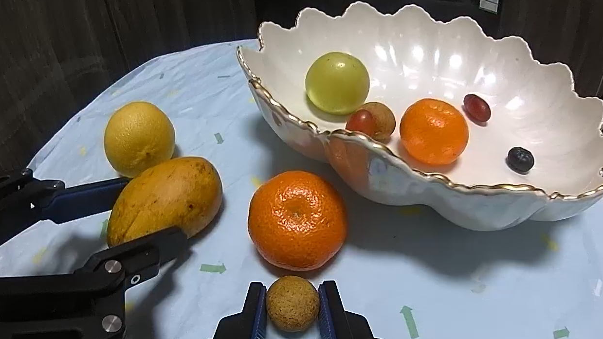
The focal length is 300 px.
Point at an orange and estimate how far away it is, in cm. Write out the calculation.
Position in the image: (296, 223)
Opposite edges: (247, 220), (346, 220)
Apparent size = 346 - 247 = 99 px
Real size ≈ 4.5 cm
Distance from the camera = focal length · real size / apparent size = 300 · 4.5 / 99 = 13.6 cm
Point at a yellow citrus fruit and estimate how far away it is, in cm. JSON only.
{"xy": [139, 137], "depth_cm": 17.0}
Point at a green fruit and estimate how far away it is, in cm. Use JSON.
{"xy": [337, 78], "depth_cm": 19.1}
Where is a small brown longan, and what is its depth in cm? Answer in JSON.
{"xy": [383, 115], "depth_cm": 17.8}
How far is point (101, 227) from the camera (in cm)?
17.4
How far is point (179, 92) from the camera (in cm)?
28.6
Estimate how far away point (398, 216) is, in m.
0.162
